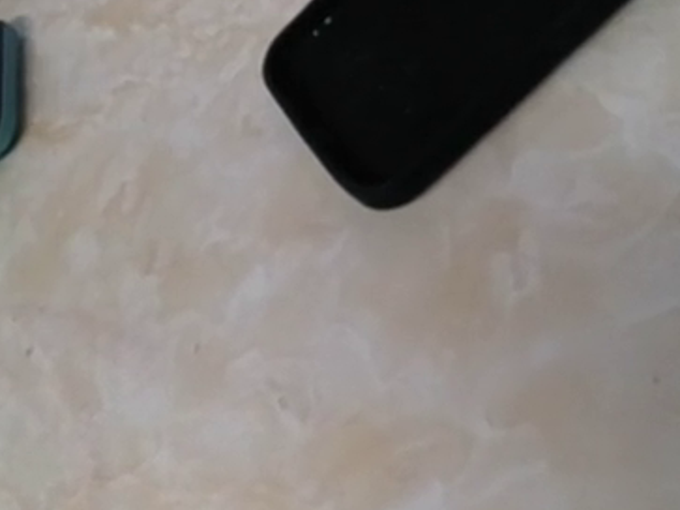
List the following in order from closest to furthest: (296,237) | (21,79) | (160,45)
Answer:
(296,237), (160,45), (21,79)

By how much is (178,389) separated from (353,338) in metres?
0.06

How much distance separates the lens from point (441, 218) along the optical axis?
0.24 metres

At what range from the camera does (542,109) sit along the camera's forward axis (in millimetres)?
239

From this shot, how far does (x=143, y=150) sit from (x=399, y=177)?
0.361ft

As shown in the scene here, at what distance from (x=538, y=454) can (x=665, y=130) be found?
81mm

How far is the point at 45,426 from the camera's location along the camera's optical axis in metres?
0.29

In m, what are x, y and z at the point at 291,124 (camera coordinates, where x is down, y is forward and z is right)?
(-0.039, 0.284, -0.015)

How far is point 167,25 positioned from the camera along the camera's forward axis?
1.098ft

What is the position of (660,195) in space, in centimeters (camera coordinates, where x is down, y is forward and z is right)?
(-1.3, 21.4, 7.4)

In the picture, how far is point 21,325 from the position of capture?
31.8cm

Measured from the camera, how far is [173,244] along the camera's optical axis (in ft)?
0.96

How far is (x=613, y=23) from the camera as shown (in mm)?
236

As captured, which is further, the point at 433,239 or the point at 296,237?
the point at 296,237

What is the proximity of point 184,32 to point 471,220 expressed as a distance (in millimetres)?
143

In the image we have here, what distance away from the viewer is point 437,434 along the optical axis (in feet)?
0.73

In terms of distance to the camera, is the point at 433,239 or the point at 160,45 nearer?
the point at 433,239

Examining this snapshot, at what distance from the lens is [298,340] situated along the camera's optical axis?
254 mm

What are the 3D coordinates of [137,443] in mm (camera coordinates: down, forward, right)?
(55, 271, -58)

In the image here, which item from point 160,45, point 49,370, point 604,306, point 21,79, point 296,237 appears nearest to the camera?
point 604,306

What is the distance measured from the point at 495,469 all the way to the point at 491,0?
0.12 m

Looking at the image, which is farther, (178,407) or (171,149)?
(171,149)

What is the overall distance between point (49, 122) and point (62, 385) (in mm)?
110
